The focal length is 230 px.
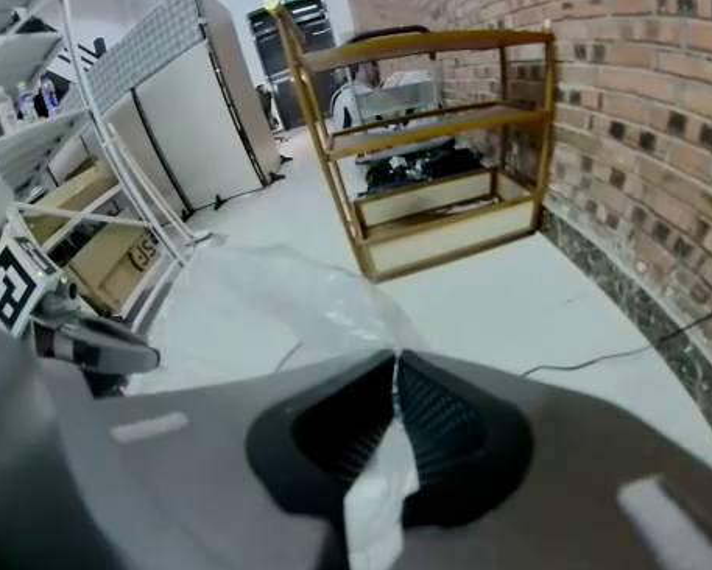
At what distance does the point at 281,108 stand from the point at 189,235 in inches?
157.74

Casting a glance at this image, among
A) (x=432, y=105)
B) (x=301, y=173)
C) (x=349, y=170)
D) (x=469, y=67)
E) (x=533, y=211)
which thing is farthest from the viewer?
(x=301, y=173)

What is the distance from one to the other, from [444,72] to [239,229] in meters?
1.578

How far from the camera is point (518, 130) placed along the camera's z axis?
2.002 feet

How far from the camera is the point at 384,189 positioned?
0.960 metres

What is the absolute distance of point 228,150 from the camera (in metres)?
1.631

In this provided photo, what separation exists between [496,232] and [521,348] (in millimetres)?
380

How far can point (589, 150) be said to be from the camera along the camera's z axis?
365 mm

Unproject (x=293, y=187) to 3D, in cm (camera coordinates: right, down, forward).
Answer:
(-49.6, -72.8, 170.4)

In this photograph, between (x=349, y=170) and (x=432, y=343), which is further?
(x=349, y=170)

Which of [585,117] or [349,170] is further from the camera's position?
[349,170]

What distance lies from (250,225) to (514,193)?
1477 millimetres

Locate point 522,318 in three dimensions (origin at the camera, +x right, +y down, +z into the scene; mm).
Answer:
(439, 107, 543)

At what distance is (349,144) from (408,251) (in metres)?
0.354

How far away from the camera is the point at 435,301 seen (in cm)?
67.8

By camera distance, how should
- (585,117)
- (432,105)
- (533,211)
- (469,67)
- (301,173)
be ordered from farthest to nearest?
(301,173) → (432,105) → (469,67) → (533,211) → (585,117)

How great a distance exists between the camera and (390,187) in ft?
3.176

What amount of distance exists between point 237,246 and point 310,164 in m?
1.216

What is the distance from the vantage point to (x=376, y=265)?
72.5 cm

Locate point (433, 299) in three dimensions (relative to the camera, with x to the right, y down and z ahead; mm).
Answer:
(230, 49, 682)

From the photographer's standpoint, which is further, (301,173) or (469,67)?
(301,173)

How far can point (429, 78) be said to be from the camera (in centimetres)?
95.2

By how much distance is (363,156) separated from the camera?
124.1 cm
